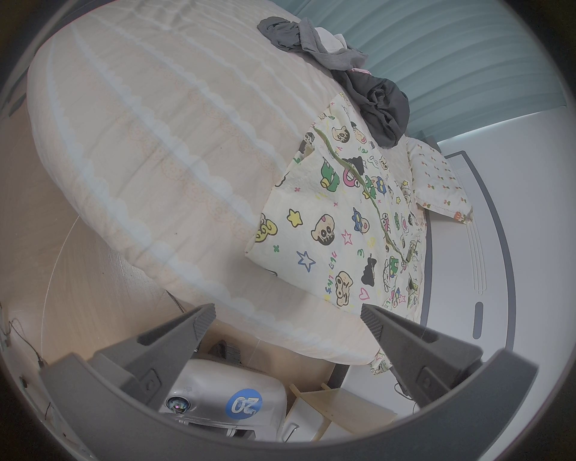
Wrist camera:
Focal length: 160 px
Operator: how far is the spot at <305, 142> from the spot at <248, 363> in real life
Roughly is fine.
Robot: 755 millimetres
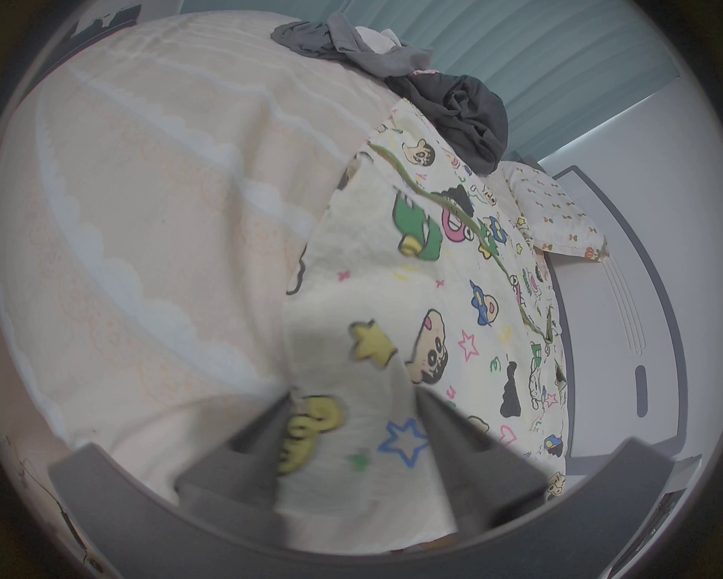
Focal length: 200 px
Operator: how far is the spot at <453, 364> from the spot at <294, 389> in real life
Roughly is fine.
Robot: 99 millimetres
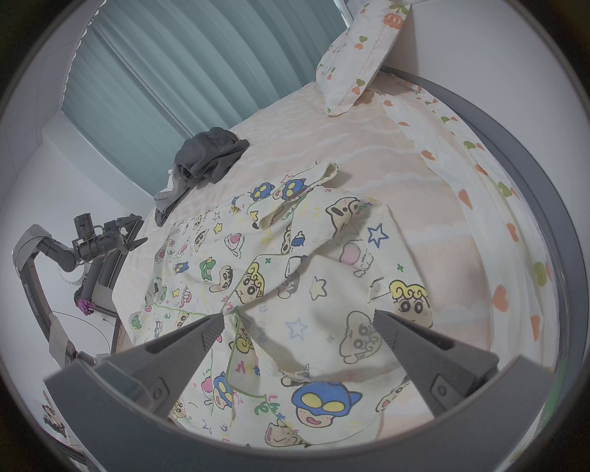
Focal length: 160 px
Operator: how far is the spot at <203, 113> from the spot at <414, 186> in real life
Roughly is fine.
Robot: 1764 millimetres
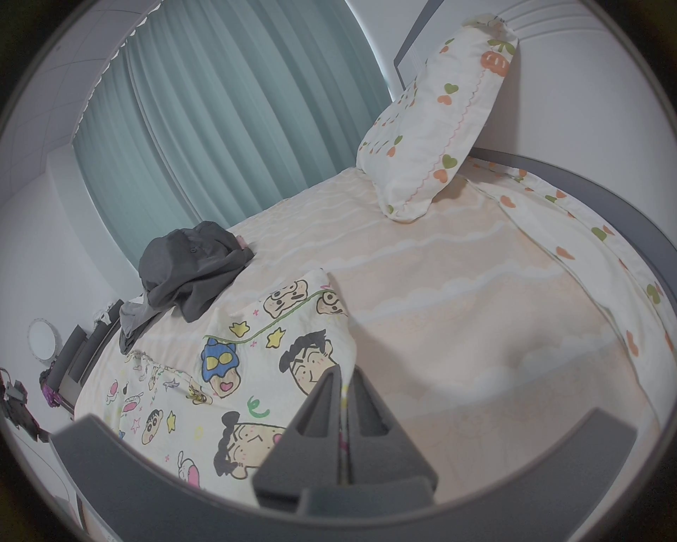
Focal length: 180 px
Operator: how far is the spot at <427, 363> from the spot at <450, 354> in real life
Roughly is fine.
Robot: 16 millimetres
